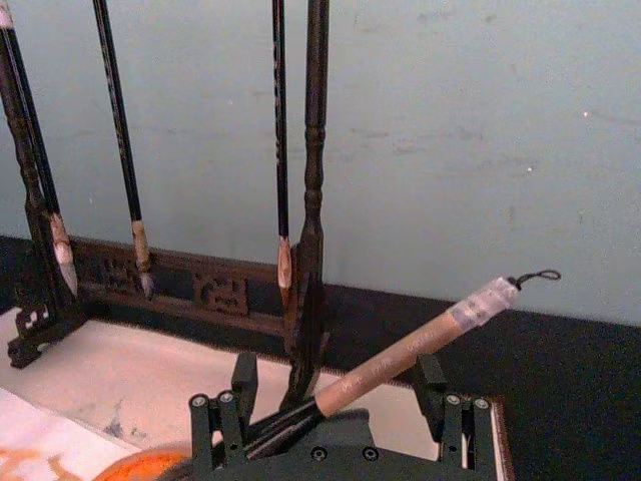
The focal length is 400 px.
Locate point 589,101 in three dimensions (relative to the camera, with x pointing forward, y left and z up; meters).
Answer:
(0.347, -0.241, 0.124)

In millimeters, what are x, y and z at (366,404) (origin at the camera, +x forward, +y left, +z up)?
(311, -38, -129)

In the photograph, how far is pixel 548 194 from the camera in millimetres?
387

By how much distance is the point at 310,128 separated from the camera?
247 millimetres

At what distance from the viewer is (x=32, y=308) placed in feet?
1.163

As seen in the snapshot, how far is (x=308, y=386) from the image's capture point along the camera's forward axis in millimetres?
314

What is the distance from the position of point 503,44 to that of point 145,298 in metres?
0.386

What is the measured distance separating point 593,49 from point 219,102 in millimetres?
365

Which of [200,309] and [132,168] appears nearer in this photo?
[132,168]

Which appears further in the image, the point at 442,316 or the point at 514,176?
the point at 514,176

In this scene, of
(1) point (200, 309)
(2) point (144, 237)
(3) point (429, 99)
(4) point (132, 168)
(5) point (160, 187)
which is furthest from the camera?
(5) point (160, 187)

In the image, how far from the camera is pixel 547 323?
1.344 ft

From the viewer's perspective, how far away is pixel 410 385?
0.329 meters

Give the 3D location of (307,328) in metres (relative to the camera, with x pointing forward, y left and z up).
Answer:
(0.294, 0.008, -0.065)

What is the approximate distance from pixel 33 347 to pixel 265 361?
213mm

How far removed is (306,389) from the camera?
0.309 meters

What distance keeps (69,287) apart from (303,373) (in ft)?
0.748

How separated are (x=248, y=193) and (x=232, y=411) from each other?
14.69 inches

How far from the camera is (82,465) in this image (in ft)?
0.868

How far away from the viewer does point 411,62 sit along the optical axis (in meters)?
0.377

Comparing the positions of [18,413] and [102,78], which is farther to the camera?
[102,78]

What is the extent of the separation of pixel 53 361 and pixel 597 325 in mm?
535

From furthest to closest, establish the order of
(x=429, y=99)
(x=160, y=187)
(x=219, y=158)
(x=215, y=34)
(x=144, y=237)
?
(x=160, y=187) → (x=219, y=158) → (x=215, y=34) → (x=429, y=99) → (x=144, y=237)
